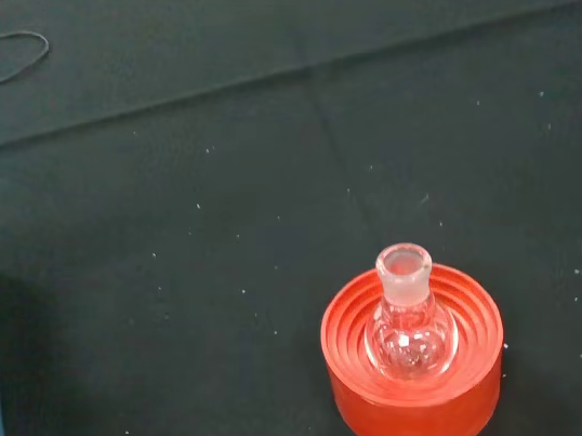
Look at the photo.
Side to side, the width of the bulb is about 3.8 cm.
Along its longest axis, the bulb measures 7.1 cm.
